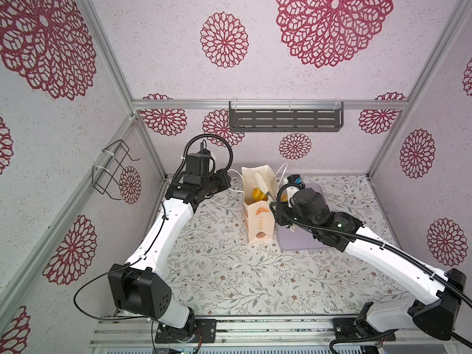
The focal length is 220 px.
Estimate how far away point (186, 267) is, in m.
0.903
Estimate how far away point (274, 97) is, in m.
0.942
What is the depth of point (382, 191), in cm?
120.0
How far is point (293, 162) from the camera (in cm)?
123.7
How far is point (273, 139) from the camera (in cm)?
111.3
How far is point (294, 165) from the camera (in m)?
1.259
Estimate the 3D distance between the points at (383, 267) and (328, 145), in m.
0.803
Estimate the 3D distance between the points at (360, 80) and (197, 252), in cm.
98.2
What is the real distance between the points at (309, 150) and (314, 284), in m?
0.670
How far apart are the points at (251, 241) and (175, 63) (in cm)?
77.1
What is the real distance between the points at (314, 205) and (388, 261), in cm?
18.5
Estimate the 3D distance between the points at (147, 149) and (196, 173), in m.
0.674
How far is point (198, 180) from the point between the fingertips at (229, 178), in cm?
22.0
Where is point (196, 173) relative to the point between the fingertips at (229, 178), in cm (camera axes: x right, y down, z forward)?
-6.3, 0.4, -21.7
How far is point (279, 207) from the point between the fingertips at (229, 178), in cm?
26.0
